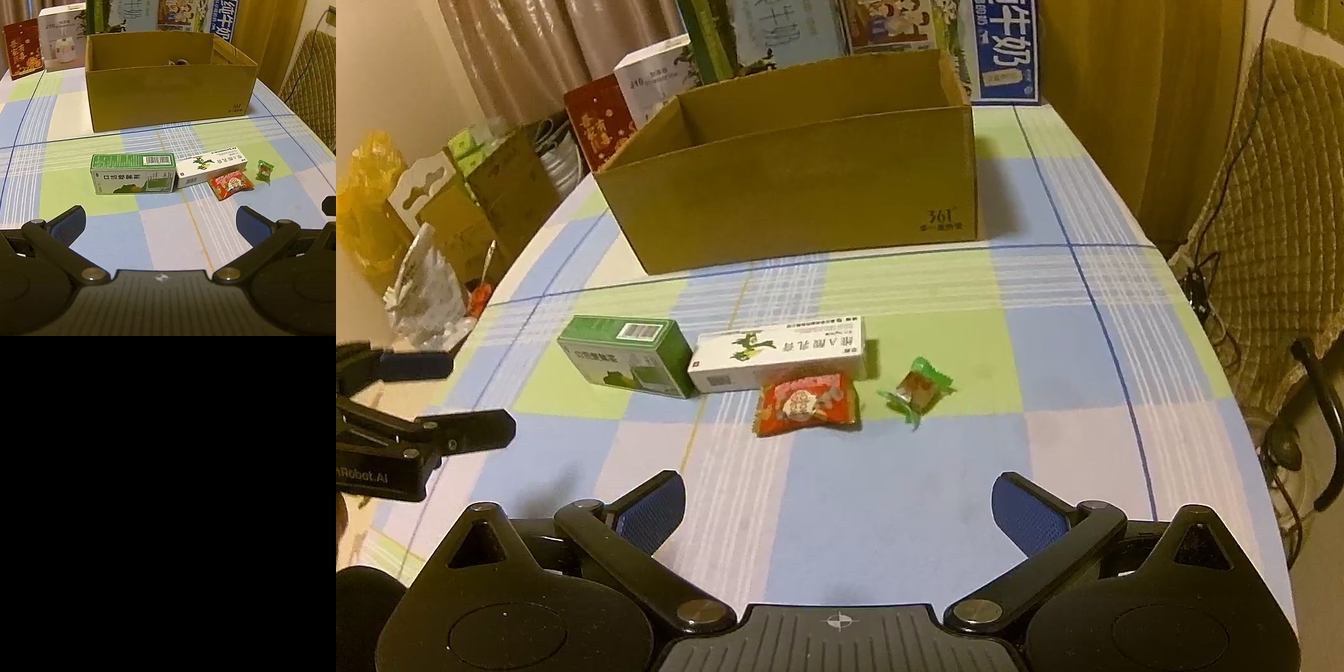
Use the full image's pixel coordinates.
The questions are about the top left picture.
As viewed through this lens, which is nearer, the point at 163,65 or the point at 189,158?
the point at 189,158

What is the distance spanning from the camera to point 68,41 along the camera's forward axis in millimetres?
534

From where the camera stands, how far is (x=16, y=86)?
1.709ft

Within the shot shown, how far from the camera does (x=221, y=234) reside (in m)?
0.308

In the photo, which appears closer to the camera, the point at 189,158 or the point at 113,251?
the point at 113,251

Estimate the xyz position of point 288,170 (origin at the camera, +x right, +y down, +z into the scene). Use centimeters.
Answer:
(23.5, 0.9, 40.5)

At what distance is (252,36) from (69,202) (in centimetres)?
95.0

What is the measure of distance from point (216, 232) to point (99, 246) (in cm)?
16.0

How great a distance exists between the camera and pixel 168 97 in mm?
412

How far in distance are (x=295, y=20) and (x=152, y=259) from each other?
1164 millimetres

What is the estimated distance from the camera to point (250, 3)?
70.4cm

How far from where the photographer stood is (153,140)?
430 millimetres

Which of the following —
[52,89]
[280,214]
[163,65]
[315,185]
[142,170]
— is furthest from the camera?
[163,65]

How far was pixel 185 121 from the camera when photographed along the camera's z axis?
0.476 m

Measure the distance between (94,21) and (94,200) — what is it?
1.624 feet

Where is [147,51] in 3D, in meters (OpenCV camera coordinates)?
(-0.050, -0.295, 0.530)

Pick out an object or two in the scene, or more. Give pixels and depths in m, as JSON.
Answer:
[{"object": "green-wrapped candy", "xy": [265, 170], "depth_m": 0.382}, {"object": "open cardboard box", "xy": [167, 92], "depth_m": 0.402}, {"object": "green box", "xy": [134, 174], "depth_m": 0.312}, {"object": "red snack packet", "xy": [231, 185], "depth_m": 0.352}, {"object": "white box", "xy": [211, 169], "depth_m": 0.357}, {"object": "checked tablecloth", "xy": [22, 141], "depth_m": 0.392}]

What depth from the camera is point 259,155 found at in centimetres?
42.8
